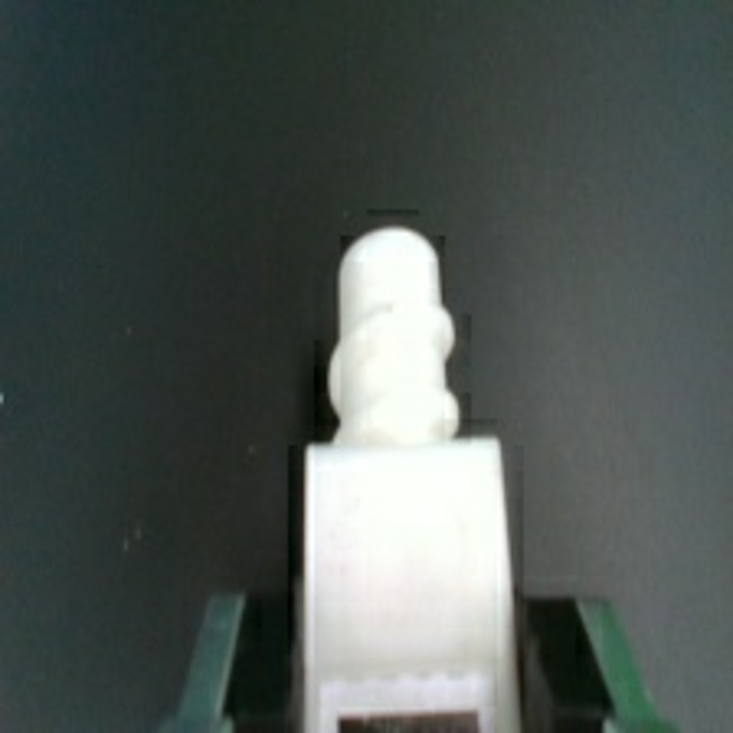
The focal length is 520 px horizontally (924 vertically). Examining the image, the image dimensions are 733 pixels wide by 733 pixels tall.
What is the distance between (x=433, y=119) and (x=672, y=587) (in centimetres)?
8.3

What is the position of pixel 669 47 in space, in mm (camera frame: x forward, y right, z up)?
(146, 84, 50)

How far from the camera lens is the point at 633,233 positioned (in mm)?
130

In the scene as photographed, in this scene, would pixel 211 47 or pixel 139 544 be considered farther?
pixel 211 47

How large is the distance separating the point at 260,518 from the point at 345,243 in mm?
42

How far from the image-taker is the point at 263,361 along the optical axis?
4.60 inches

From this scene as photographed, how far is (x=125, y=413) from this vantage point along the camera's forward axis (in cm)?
11.2

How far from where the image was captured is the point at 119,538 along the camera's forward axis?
0.348ft

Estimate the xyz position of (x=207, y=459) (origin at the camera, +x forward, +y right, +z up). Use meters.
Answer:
(0.111, -0.035, -0.012)

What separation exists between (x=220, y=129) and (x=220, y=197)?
0.038 ft

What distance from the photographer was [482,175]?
132 millimetres

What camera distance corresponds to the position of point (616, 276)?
0.417 ft

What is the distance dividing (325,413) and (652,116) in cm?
9.9

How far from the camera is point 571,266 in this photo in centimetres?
12.7

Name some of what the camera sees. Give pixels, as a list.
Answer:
- white leg (410, 541)

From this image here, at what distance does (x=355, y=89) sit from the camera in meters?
0.136
